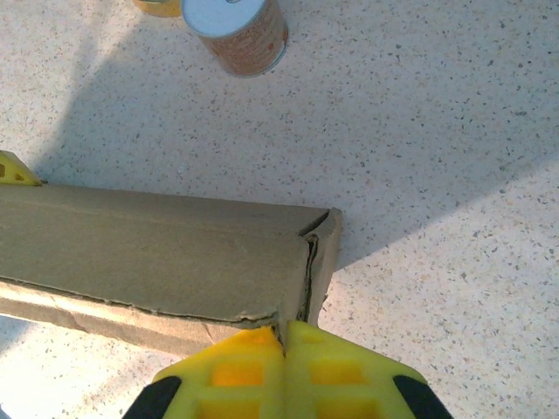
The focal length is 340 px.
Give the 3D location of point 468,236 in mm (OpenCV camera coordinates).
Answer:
(138, 17, 249)

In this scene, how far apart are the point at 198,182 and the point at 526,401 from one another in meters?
0.297

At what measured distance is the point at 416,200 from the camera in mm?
262

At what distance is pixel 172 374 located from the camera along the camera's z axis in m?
0.065

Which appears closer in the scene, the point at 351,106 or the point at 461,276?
the point at 461,276

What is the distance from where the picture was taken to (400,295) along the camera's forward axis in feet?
0.835

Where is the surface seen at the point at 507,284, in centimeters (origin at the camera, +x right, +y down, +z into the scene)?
(15.9, 5.0, 23.7)

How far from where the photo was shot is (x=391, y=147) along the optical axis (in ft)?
0.898

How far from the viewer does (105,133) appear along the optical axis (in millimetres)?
353

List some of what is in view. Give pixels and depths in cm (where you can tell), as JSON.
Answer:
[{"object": "box", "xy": [158, 254]}, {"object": "white lid", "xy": [238, 27], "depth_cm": 25.7}]

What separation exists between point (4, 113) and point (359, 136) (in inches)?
16.17

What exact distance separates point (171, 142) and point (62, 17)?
0.233 m

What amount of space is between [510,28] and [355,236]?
7.99 inches

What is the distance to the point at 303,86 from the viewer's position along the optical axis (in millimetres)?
302

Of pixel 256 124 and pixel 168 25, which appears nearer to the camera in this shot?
pixel 256 124

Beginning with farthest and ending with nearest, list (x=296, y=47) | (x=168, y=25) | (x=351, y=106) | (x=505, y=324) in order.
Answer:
(x=168, y=25), (x=296, y=47), (x=351, y=106), (x=505, y=324)

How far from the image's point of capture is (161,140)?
334 mm

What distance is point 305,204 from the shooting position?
0.284 metres
